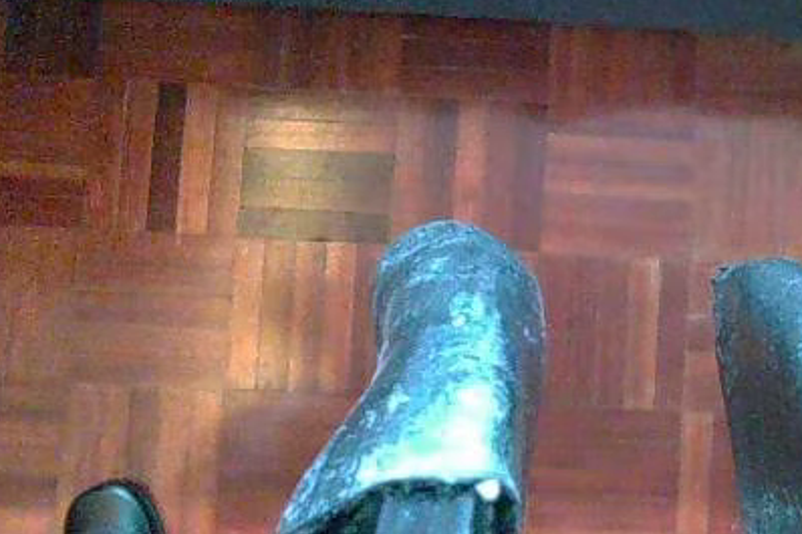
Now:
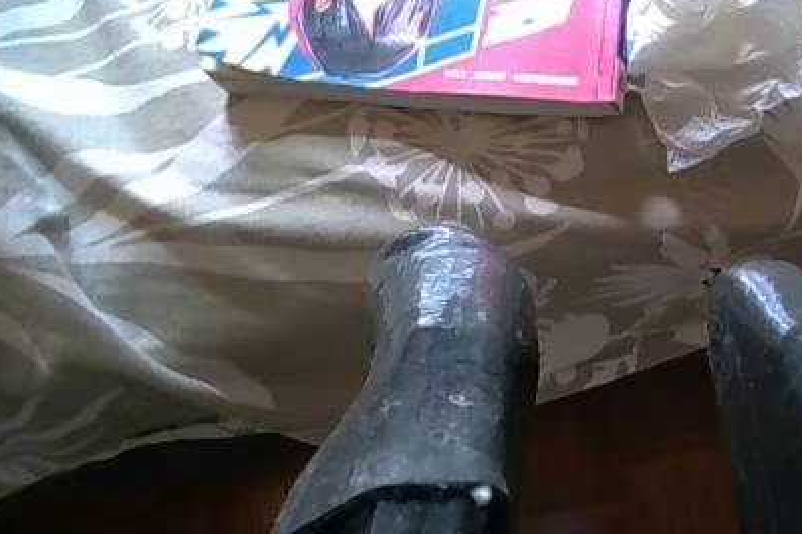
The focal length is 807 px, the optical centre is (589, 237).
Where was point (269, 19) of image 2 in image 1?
out of view
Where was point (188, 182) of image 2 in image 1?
out of view
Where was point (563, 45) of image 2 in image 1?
out of view
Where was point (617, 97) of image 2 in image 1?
out of view
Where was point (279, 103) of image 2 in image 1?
out of view
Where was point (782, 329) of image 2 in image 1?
on the gripper
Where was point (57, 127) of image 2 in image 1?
out of view
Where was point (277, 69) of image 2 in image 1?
out of view
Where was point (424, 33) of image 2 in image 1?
out of view
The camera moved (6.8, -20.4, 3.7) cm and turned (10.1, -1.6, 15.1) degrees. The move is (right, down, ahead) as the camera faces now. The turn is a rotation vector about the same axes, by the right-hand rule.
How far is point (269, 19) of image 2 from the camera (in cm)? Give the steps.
In image 1: out of view, so can't triangulate
Depth ≈ 28.9 cm
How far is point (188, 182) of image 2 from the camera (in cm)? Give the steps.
In image 1: out of view, so can't triangulate
Depth ≈ 29.4 cm
